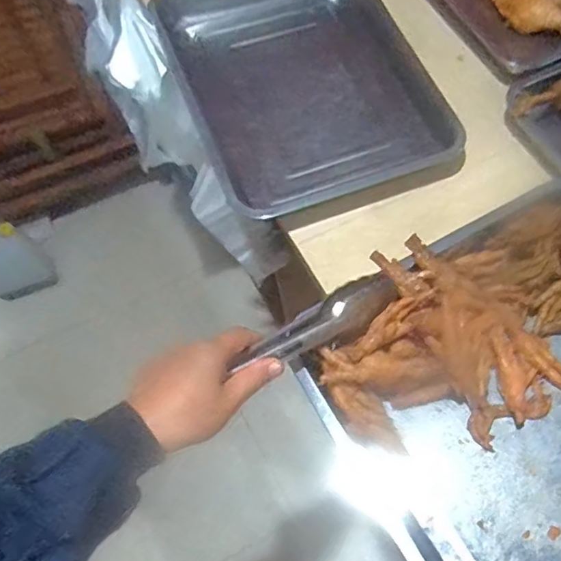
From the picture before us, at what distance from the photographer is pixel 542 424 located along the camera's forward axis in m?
0.492

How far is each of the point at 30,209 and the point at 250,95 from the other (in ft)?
4.003

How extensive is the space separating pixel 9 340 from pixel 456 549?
4.947 feet

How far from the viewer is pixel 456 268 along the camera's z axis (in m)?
0.553

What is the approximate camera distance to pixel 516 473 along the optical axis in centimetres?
47.4

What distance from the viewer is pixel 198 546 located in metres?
1.316

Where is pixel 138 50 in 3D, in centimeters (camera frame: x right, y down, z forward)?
(-21.1, -34.9, 99.3)

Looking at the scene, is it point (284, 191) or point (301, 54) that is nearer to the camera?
point (284, 191)

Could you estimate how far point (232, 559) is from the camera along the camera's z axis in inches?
50.89

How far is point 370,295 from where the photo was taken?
51.4 cm

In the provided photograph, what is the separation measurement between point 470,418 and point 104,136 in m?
1.549

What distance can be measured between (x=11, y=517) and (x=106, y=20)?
2.894 feet

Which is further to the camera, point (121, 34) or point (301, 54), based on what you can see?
point (121, 34)

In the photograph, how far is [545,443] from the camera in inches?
19.02

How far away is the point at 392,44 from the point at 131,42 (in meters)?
0.449

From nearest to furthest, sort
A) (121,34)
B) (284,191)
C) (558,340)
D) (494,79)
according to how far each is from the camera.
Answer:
(558,340)
(284,191)
(494,79)
(121,34)

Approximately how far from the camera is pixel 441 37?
79.8 cm

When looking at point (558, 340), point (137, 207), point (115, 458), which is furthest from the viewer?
point (137, 207)

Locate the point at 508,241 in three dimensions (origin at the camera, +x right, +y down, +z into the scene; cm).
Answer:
(24.0, -3.9, 55.5)

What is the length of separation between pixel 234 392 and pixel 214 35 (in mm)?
579

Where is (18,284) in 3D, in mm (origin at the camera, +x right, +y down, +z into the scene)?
(-717, 35, 1708)

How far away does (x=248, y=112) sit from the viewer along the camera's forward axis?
0.761 metres

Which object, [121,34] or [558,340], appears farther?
[121,34]
